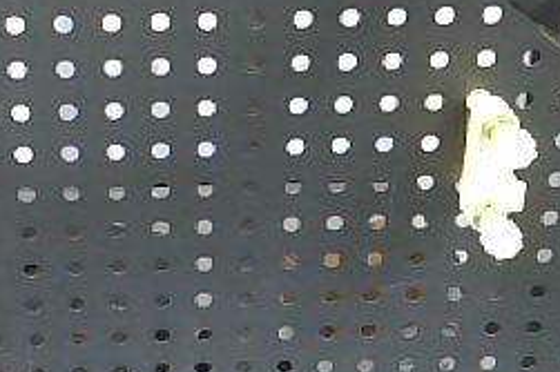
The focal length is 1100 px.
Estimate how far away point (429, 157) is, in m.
0.388
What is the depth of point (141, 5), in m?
0.358
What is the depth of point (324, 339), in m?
0.419
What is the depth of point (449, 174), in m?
0.389
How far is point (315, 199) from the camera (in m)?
0.394
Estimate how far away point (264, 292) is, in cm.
41.0
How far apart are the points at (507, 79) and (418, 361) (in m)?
0.118
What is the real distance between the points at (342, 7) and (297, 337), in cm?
13.0
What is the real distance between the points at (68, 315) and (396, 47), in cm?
15.4
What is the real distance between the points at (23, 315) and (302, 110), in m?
0.128
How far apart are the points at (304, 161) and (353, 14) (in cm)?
5.6
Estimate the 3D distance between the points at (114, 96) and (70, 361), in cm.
11.1
